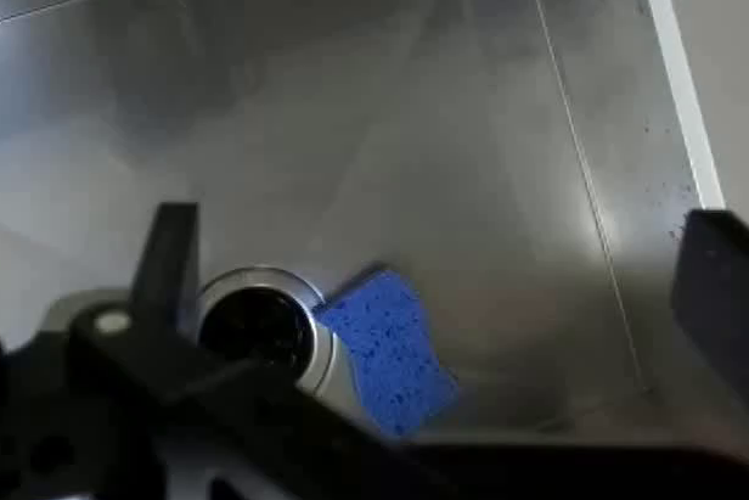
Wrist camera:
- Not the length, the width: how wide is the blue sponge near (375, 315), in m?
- 0.063 m
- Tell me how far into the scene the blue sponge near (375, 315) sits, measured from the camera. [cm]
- 66.1 cm
